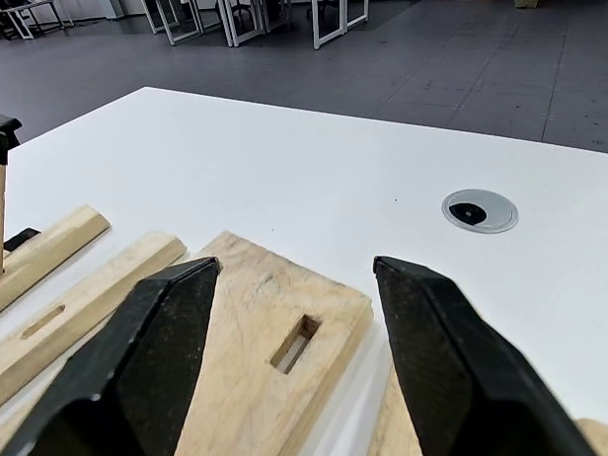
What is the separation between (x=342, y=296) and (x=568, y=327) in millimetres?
141

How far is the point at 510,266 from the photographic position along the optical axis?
223mm

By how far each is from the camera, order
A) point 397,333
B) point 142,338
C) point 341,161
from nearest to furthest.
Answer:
1. point 142,338
2. point 397,333
3. point 341,161

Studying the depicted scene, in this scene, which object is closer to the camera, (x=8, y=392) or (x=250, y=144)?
(x=8, y=392)

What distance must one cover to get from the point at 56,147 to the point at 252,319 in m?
0.536

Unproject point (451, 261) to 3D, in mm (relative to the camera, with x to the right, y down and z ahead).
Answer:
(114, 26, 233)

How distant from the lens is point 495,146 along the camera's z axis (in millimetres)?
335

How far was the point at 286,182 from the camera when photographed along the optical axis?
1.125 ft

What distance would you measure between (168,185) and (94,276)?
0.548ft

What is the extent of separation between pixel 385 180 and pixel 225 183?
183 millimetres

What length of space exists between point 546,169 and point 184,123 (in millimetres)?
492

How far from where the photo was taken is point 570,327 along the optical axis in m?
0.185

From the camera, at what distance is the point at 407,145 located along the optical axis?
36.2 cm

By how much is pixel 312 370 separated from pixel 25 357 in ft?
0.634

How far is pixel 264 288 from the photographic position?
19.7cm

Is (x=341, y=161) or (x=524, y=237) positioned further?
(x=341, y=161)

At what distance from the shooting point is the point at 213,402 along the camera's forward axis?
5.73 inches

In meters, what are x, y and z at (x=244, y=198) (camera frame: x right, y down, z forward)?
(-0.066, -0.032, 0.331)

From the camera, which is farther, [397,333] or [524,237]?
[524,237]

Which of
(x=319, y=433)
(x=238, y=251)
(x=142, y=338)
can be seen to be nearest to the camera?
(x=142, y=338)

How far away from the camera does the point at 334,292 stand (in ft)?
0.611

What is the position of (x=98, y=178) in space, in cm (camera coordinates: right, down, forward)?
(-28.1, -6.8, 41.2)

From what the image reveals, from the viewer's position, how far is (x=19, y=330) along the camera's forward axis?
206 mm
